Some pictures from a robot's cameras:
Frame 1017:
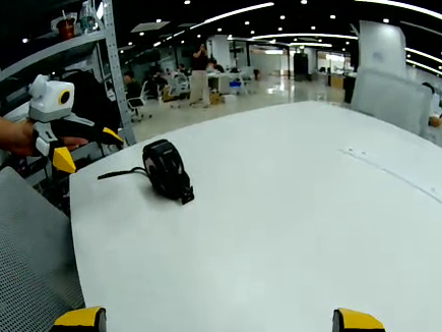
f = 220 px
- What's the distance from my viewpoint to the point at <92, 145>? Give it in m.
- Approximately 0.915 m.
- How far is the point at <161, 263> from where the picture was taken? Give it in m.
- It's 0.221 m away.
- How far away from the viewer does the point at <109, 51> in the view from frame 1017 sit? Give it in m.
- That's 0.807 m.
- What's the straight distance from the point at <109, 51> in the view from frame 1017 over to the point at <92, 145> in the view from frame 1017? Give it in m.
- Around 0.466 m.
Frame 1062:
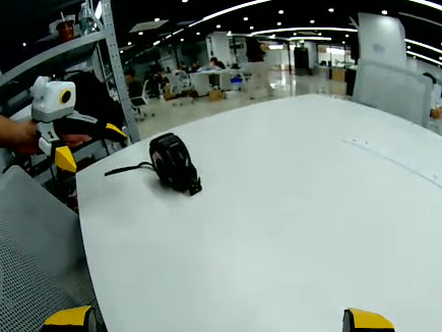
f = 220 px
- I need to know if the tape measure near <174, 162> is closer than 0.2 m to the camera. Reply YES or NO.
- NO.
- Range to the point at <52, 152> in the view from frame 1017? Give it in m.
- Depth: 0.235 m.
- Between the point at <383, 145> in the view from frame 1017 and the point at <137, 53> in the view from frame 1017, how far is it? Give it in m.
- It comes to 6.242 m.
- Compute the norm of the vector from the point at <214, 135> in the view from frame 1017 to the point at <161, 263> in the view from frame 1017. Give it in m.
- Roughly 0.412 m in a straight line.
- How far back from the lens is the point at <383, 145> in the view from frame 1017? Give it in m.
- Its depth is about 0.493 m.
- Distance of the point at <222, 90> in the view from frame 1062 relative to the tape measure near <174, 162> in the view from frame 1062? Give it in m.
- That's roughly 4.664 m.
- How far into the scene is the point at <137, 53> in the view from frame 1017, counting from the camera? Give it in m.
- 5.134 m or so.
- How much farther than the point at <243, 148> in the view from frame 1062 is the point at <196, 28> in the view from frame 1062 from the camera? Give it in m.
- The point at <196, 28> in the view from frame 1062 sits 4.804 m further back.
